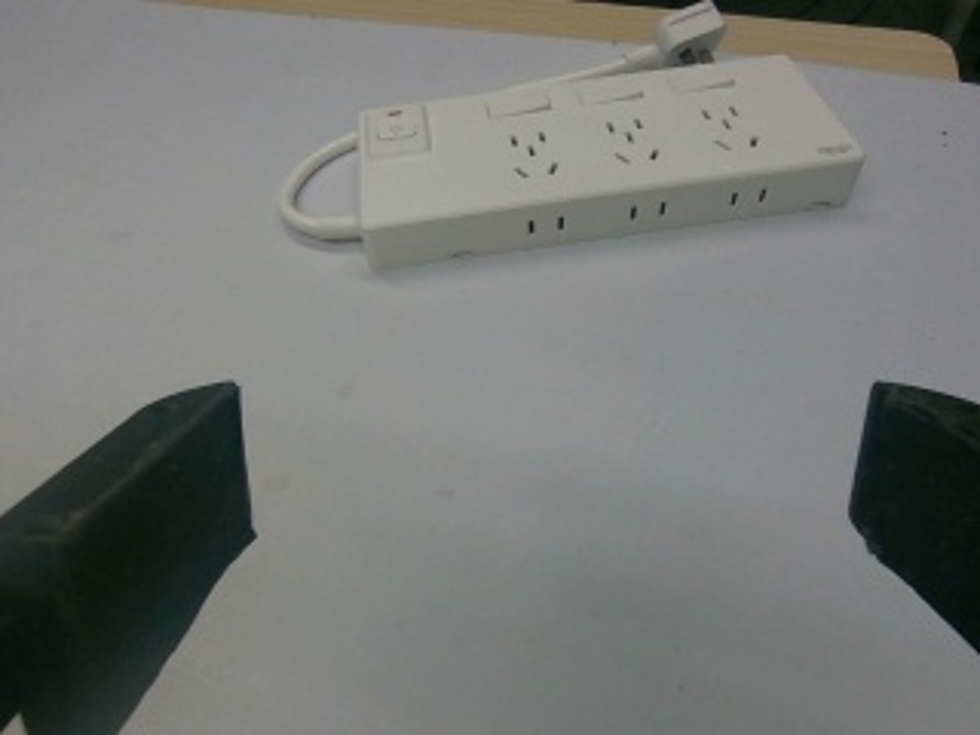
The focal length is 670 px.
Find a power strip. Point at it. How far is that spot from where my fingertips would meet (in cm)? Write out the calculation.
Where the fingertips would meet: at (538, 417), depth ≈ 11.2 cm
Power strip: at (601, 163), depth ≈ 28.1 cm
Ahead = object depth - fingertip depth = 28.1 - 11.2 = 16.9 cm
Right of the fingertips ≈ 4.1 cm
Down from the fingertips ≈ -9.5 cm
Total distance = √(ahead² + right² + down²) = √(16.9² + 4.1² + (-9.5)²) = 19.8 cm
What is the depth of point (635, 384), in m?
0.242
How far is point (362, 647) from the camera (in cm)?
19.2
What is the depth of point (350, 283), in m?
0.283
